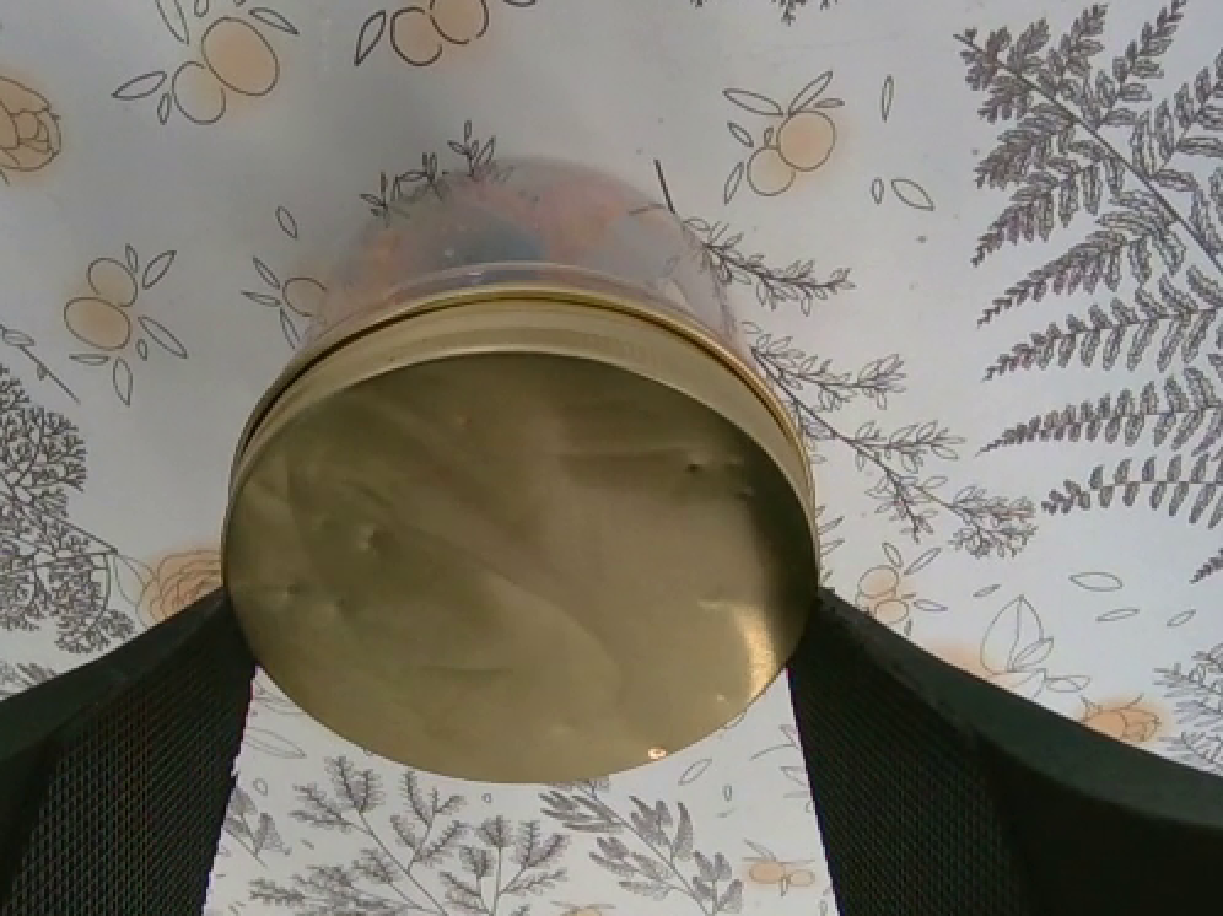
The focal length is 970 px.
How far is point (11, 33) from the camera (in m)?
0.15
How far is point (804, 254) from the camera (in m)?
0.17
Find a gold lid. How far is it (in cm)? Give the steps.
Location: (521, 529)
Endpoints: (227, 536), (811, 536)
Size in the image = 811 − 227 = 584 px
Physical size ≈ 7.6 cm
Distance = focal length × physical size ÷ size in the image = 970 × 7.6 ÷ 584 = 12.6 cm
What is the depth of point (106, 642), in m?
0.24
